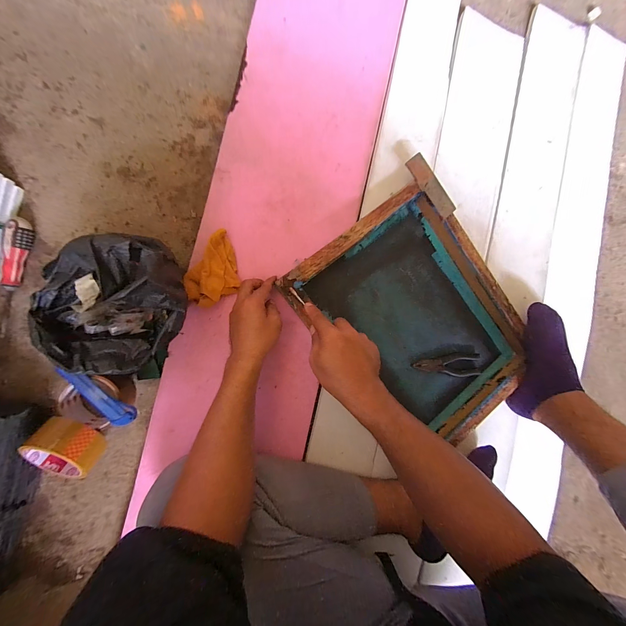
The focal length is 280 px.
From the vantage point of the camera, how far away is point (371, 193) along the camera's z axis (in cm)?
53.5

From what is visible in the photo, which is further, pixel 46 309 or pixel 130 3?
pixel 130 3

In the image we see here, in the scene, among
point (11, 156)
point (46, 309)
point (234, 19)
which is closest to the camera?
point (46, 309)

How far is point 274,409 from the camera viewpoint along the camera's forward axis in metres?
0.497

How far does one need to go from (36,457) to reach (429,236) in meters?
0.741

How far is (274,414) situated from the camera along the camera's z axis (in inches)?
19.53

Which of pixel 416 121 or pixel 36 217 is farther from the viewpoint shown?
pixel 416 121

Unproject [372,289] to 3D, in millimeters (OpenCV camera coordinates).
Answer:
(117, -47, 547)

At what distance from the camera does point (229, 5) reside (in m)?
0.496

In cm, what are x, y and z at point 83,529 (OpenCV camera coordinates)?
(-36.9, 34.9, 44.7)

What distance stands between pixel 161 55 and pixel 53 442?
638 millimetres

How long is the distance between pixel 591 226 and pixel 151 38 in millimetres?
958

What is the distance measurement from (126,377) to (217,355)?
15.2 cm

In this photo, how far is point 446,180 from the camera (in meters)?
0.561

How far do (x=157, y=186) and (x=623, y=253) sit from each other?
0.995m

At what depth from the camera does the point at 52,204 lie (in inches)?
17.62

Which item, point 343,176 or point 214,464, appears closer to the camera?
point 214,464

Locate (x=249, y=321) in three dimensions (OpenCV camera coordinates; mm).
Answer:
(-95, 13, 416)

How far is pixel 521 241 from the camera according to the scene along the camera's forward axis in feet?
1.925

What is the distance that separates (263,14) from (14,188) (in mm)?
500

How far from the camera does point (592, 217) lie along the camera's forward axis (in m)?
0.626

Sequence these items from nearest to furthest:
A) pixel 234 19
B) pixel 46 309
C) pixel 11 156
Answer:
pixel 46 309 < pixel 11 156 < pixel 234 19

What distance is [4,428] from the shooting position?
375 mm
